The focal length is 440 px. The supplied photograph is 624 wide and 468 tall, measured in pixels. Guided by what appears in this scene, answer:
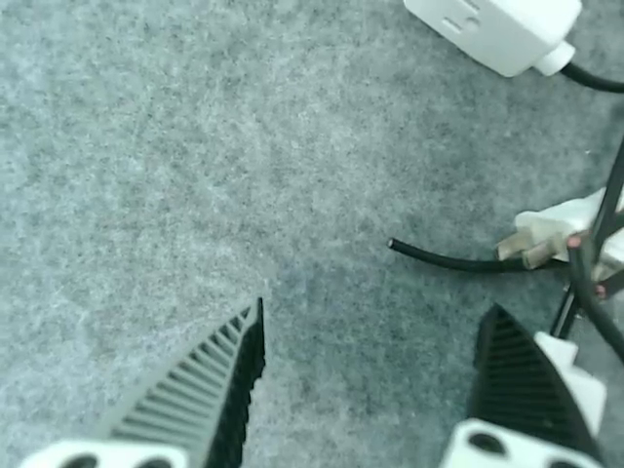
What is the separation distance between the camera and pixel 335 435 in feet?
0.44

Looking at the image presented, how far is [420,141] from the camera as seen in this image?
0.14 metres

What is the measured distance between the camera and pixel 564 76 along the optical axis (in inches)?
5.69

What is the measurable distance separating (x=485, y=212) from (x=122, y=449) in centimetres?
11.9

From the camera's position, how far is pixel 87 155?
134 mm

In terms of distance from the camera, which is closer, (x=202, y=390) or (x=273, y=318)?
(x=202, y=390)

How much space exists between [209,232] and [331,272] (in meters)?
0.04

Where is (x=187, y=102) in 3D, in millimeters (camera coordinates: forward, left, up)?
(135, 35, 39)

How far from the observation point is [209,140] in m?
0.14

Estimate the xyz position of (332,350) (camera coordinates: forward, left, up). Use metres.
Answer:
(0.135, -0.009, -0.037)

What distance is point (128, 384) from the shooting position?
0.13m

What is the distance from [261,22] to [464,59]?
0.07 metres

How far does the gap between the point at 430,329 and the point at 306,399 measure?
0.143 ft

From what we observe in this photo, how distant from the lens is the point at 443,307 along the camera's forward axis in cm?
13.9

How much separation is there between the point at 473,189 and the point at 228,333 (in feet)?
0.29

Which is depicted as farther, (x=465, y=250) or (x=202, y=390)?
(x=465, y=250)

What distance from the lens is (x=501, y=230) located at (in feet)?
0.46

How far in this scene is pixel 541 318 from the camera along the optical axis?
14.2 cm

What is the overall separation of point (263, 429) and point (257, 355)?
3.5 cm

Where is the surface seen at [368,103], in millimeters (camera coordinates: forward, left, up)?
(139, -21, 39)

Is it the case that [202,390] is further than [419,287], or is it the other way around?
[419,287]
